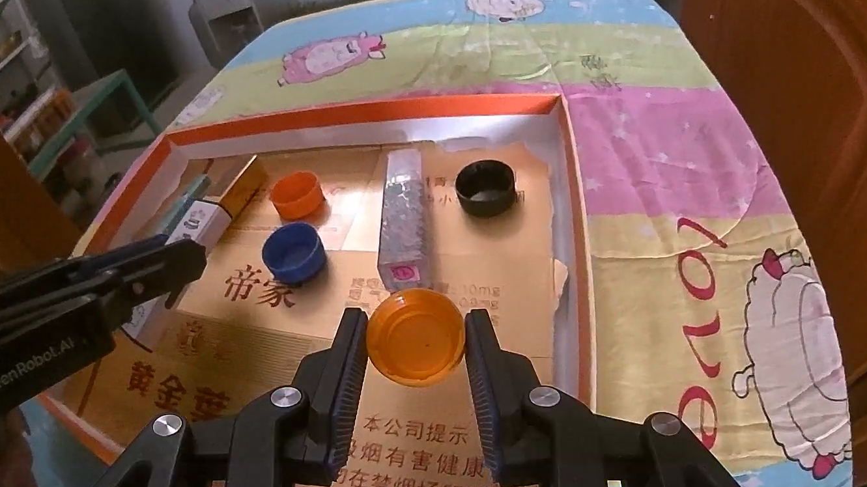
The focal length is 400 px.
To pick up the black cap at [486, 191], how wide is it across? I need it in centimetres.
Around 2.9 centimetres, I'd say.
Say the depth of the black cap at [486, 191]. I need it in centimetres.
Roughly 20.3 centimetres.
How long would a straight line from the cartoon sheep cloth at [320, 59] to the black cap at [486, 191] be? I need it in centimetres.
I get 27.1 centimetres.
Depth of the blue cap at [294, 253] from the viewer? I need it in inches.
Somewhere near 7.6 inches.
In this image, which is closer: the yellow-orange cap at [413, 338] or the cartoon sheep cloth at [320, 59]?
Should be the yellow-orange cap.
